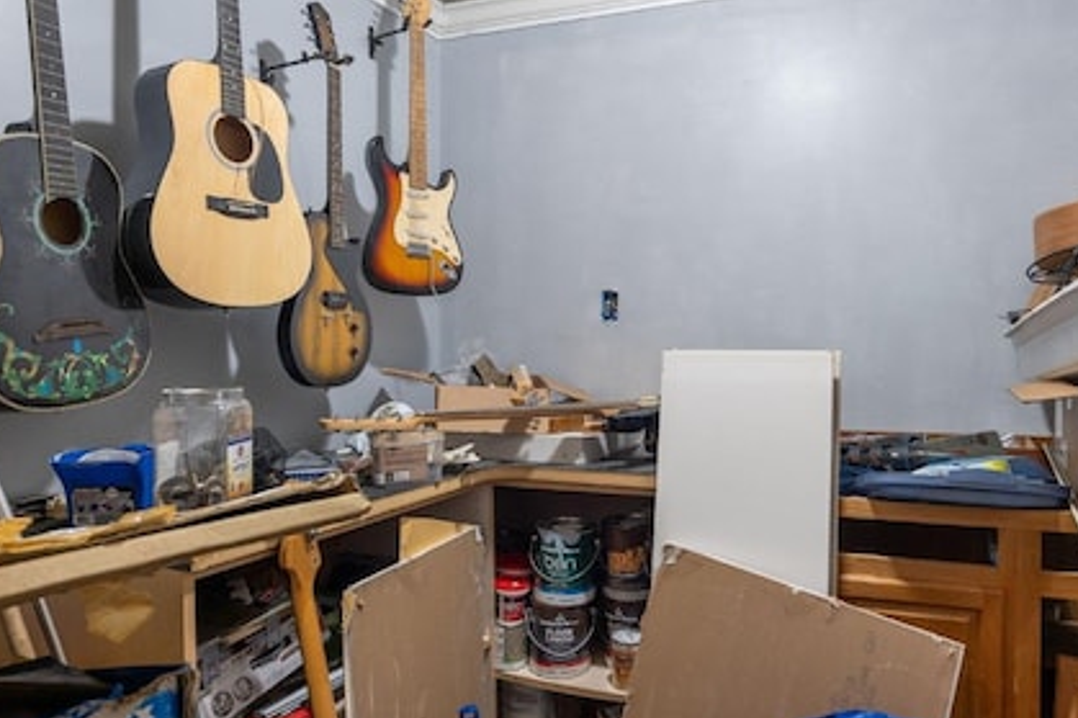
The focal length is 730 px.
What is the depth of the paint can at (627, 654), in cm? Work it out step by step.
Opposite edges: (633, 626), (617, 689)
Real span ≈ 16.4 cm
Span in the image = sqrt((633 - 617)^2 + (689 - 626)^2) = 65 px
Depth = focal length * real span / span in the image = 730 * 16.4 / 65 = 184.2 cm
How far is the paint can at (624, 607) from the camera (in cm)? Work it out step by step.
Opposite edges: (611, 579), (611, 638)
Real span ≈ 15.4 cm
Span in the image = 638 - 579 = 59 px
Depth = focal length * real span / span in the image = 730 * 15.4 / 59 = 190.5 cm
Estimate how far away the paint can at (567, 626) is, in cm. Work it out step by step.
Opposite edges: (561, 591), (561, 676)
Real span ≈ 22.3 cm
Span in the image = 676 - 591 = 85 px
Depth = focal length * real span / span in the image = 730 * 22.3 / 85 = 191.5 cm
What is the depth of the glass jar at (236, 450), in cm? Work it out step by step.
Opposite edges: (234, 388), (239, 498)
Real span ≈ 21.1 cm
Span in the image = sqrt((239 - 234)^2 + (498 - 388)^2) = 110 px
Depth = focal length * real span / span in the image = 730 * 21.1 / 110 = 140.0 cm
